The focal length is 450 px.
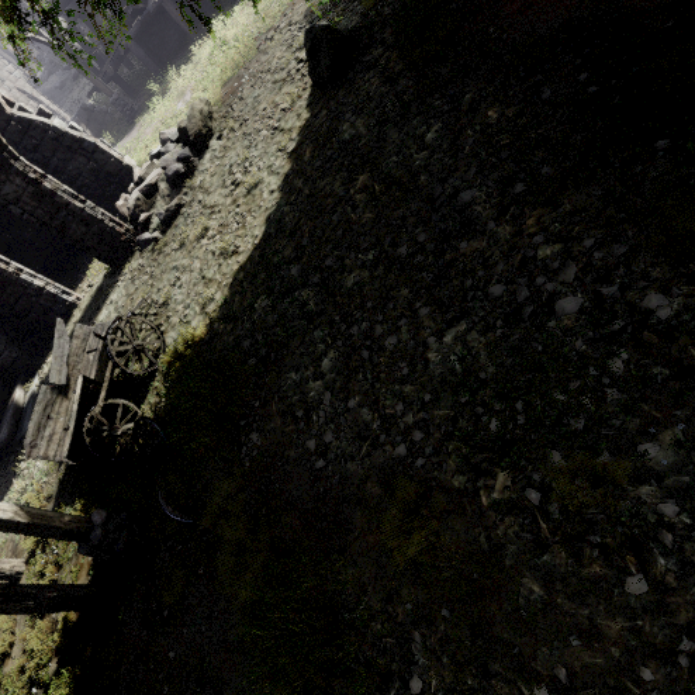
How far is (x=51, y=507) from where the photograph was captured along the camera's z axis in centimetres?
940

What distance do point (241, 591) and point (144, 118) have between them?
786 inches

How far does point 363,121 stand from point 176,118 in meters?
10.8

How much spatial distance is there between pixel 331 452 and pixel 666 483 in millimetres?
3364

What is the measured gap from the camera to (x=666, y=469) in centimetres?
374

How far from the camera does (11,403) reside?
12.1 metres

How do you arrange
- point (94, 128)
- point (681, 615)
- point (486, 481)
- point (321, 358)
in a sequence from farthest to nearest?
point (94, 128) > point (321, 358) > point (486, 481) > point (681, 615)

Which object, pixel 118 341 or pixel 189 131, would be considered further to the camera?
pixel 189 131

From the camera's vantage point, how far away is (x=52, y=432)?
8.89m

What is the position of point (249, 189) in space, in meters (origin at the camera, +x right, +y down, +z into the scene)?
(-2.22, -3.52, 10.12)

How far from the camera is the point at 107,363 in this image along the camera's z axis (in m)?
8.66

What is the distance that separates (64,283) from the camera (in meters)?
14.5

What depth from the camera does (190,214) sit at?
1142 cm

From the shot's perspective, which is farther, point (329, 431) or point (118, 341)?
point (118, 341)

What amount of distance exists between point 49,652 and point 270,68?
47.6 ft

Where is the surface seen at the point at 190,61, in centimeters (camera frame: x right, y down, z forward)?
(-658, -1187, 1889)

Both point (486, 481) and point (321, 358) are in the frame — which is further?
point (321, 358)

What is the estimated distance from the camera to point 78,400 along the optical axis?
308 inches

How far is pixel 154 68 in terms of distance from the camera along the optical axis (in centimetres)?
2055

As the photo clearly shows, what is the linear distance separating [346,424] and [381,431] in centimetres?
55

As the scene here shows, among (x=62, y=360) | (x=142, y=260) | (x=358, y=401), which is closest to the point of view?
(x=358, y=401)

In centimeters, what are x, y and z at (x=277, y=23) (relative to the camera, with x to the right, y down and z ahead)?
(-218, -988, 1416)

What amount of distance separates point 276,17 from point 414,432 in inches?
596
